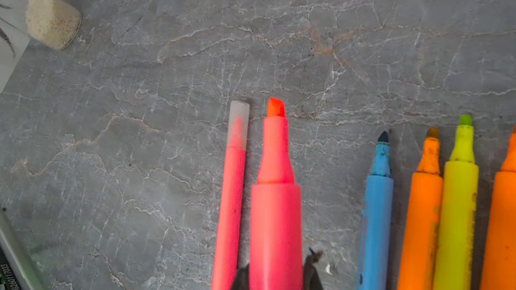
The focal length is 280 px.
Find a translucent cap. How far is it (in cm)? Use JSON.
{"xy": [238, 109], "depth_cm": 22.6}
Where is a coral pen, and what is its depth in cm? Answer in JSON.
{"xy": [277, 250], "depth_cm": 7.7}
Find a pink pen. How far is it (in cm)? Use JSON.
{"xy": [227, 243], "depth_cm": 19.4}
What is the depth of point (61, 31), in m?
0.381
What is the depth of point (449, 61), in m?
0.174
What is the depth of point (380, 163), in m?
0.164
